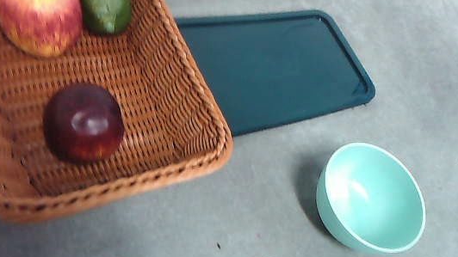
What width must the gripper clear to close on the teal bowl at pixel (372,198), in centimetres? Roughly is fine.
12 cm

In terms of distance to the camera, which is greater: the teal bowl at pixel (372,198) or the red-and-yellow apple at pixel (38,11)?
The teal bowl

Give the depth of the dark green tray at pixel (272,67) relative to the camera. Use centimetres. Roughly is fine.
50 cm

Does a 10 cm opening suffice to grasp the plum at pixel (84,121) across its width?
Yes

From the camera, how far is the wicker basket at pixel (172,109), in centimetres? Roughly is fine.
39 cm

